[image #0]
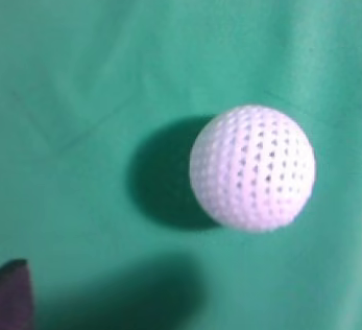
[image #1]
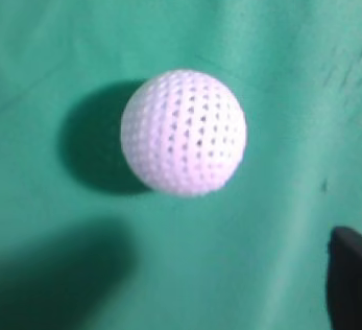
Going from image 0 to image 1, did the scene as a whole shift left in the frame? yes
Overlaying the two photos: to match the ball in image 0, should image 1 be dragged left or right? right
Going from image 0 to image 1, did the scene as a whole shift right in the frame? no
